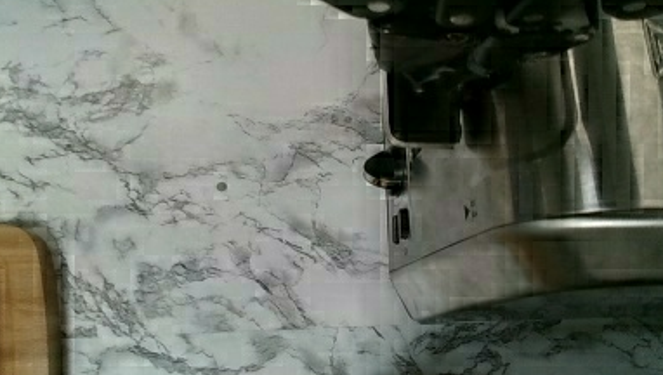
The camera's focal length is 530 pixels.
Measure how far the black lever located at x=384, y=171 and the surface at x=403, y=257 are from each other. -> approx. 4.7 cm
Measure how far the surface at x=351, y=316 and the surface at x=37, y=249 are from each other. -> approx. 17.8 cm
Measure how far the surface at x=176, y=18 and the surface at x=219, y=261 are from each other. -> approx. 16.5 cm
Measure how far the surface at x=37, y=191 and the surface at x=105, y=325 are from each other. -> approx. 8.9 cm
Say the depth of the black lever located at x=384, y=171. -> approx. 28.5 cm
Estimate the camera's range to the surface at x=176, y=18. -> approx. 35.8 cm
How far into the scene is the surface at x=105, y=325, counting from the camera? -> approx. 30.3 cm
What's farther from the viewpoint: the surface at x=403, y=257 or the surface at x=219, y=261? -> the surface at x=219, y=261
